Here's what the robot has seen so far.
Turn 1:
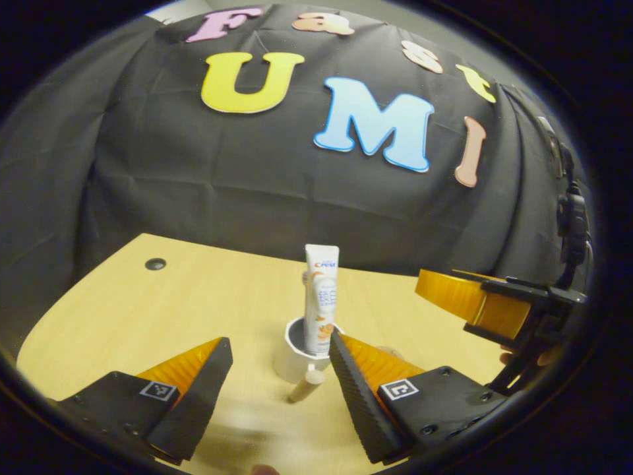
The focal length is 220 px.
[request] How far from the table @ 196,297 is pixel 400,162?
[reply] Looks like 76.8 cm.
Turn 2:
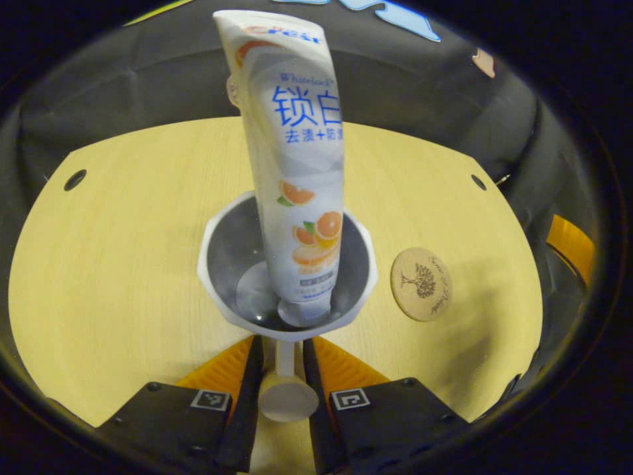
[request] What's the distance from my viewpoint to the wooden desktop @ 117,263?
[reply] Estimated at 14.2 cm.
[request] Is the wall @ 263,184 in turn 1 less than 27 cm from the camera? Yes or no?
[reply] No.
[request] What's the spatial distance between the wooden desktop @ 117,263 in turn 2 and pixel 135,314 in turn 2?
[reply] Straight line: 6.9 cm.
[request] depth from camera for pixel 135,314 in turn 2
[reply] Somewhere near 12.7 cm.
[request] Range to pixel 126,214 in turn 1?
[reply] That's 56.8 cm.
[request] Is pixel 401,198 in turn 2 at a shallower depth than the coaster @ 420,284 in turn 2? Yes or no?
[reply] No.
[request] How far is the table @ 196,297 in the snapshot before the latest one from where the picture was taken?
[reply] I'd estimate 35.7 cm.
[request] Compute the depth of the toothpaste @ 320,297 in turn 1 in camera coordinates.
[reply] The camera is 23.3 cm from the toothpaste @ 320,297 in turn 1.
